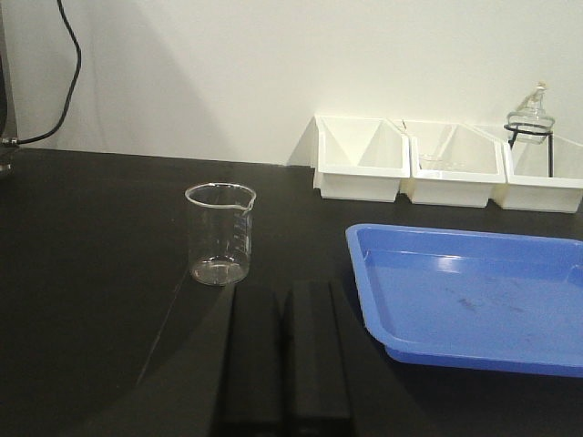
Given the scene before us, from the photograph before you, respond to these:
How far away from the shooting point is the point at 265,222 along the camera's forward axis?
67.6cm

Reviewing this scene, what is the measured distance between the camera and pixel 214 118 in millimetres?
959

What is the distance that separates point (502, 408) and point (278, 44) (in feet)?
2.455

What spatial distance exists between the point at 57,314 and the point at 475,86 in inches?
33.79

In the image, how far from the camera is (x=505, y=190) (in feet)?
2.559

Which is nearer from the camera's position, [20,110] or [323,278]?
[323,278]

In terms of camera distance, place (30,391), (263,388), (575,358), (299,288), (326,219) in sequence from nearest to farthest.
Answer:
(263,388) → (299,288) → (30,391) → (575,358) → (326,219)

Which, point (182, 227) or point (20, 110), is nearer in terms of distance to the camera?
point (182, 227)

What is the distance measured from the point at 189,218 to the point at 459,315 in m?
0.299

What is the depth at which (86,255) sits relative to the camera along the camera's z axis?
54.5 cm

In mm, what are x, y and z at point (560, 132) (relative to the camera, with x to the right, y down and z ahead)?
(592, -144, 957)

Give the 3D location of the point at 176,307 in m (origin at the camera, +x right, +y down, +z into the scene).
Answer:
(-0.105, 0.108, 0.456)

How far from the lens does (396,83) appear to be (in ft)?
3.039

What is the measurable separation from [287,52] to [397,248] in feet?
1.637

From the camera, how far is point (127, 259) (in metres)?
0.541

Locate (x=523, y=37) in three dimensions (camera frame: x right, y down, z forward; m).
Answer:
(0.478, -0.321, 0.892)

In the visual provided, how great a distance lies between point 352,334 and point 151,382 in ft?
0.132

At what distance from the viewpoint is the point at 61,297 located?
0.461 metres

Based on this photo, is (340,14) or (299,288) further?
(340,14)

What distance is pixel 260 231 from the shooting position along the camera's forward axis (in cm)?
64.2

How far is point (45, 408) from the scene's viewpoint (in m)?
0.328

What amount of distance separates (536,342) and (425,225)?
287 mm

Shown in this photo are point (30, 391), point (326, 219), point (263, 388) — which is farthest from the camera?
point (326, 219)
